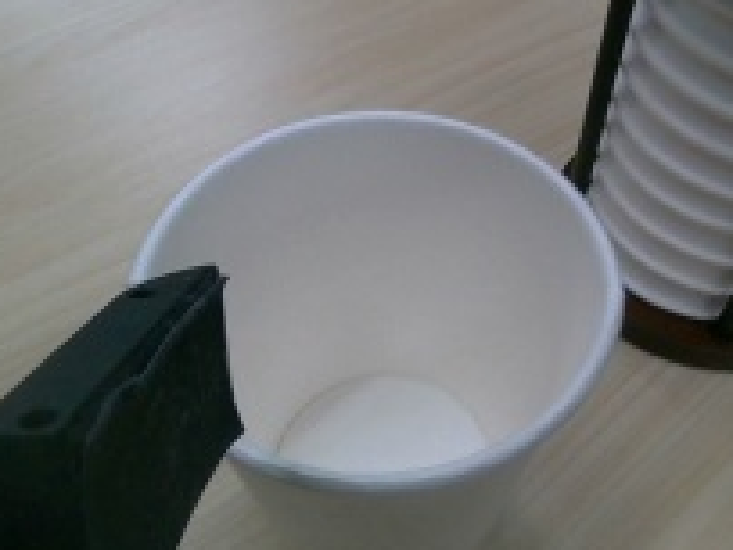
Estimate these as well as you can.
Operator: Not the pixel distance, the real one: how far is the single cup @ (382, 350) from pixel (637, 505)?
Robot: 8.3 cm
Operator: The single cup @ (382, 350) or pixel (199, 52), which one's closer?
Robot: the single cup @ (382, 350)
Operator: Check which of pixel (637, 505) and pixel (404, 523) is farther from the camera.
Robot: pixel (637, 505)
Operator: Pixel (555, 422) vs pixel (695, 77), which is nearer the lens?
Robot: pixel (555, 422)
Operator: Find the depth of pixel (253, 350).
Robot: 19.4 cm
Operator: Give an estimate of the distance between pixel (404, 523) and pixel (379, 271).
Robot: 7.5 cm
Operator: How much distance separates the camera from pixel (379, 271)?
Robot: 20.1 cm
